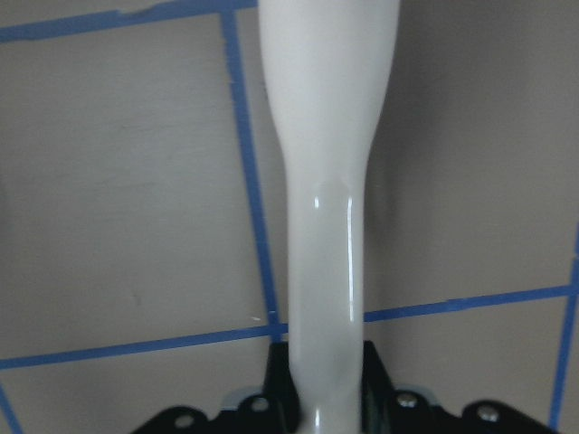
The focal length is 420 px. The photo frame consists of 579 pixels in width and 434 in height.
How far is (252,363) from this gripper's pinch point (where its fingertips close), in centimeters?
20.3

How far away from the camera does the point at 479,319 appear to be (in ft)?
1.11

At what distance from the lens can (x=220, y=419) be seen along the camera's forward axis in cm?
11.4

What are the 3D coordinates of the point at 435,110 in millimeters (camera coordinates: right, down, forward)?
(93, -68, 276)

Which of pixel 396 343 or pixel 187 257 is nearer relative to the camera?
pixel 187 257

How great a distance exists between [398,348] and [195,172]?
0.22 metres

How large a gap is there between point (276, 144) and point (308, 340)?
0.17 metres

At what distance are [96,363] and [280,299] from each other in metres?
0.16

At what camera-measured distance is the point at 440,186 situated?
0.969 ft

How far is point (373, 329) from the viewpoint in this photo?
1.108 feet

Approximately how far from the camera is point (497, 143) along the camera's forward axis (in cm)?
28.6

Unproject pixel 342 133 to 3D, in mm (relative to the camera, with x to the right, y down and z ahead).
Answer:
(14, -25, 127)

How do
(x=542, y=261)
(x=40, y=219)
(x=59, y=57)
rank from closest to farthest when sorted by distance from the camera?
(x=59, y=57) → (x=40, y=219) → (x=542, y=261)

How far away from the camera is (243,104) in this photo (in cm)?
27.1

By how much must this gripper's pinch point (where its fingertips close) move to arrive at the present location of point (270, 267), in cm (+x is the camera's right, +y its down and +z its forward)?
(-2.9, -2.0, 15.6)

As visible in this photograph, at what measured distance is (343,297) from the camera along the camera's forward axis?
5.15 inches

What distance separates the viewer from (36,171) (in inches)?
11.11

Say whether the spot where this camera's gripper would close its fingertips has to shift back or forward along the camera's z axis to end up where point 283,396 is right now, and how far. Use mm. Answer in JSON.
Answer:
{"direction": "back", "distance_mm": 34}

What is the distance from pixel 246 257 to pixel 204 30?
156 millimetres

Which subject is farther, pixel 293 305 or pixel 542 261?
pixel 542 261

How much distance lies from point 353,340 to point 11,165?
0.27 metres

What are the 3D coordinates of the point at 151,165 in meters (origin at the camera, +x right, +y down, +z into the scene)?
(-0.097, -0.033, 0.284)

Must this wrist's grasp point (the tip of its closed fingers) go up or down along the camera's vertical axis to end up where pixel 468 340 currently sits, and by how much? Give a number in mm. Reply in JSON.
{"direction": "down", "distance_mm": 44}

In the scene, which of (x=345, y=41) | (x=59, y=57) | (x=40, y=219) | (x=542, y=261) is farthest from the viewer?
(x=542, y=261)

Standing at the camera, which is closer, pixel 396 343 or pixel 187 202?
pixel 187 202

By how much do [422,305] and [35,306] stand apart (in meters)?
0.30

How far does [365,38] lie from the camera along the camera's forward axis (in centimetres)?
12.4
